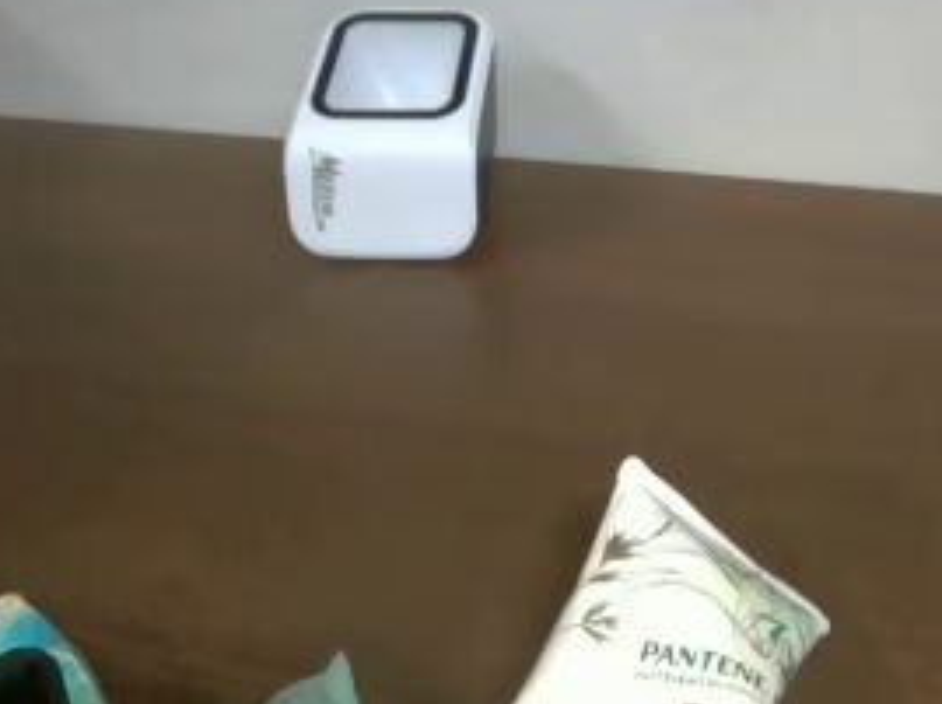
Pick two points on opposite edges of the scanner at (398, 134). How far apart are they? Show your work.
True size: about 8.8 cm
Opposite edges: (293, 127), (478, 141)
Apparent size = sqrt((478 - 293)^2 + (141 - 127)^2) = 186 px
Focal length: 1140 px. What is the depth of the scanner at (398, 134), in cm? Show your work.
Depth = focal length * true size / apparent size = 1140 * 8.8 / 186 = 53.9 cm
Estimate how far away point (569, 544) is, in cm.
37.3
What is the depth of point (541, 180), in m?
0.637
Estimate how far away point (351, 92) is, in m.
0.553
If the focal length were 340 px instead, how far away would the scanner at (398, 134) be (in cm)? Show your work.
Depth = focal length * true size / apparent size = 340 * 8.8 / 186 = 16.1 cm
